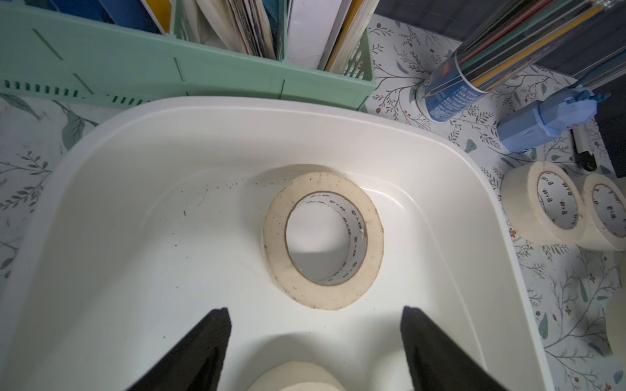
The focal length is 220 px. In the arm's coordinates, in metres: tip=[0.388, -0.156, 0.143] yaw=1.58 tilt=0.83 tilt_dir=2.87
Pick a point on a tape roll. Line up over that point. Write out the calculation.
Tape roll: pixel (335, 291)
Going straight down, the gripper lands at: (274, 294)
Gap right in the image: about 0.048 m
Gap up in the image: about 0.004 m
Image right, in the arm's axes = (cos(yaw), sin(yaw)) = (cos(1.58), sin(1.58)) = (-0.009, 1.000)
Image up, in the arm's axes = (-sin(yaw), cos(yaw)) = (-1.000, -0.009)
Move = gap right * image right + gap up * image up = 0.048 * (-0.009, 1.000) + 0.004 * (-1.000, -0.009) = (-0.004, 0.048) m
Target = tip + move = (0.388, -0.156) + (-0.004, 0.048) = (0.384, -0.108) m
Length of the move = sqrt((-0.004)^2 + 0.048^2) = 0.048 m
Lined up before moving (within 0.02 m)? 0.048 >= 0.02, so no
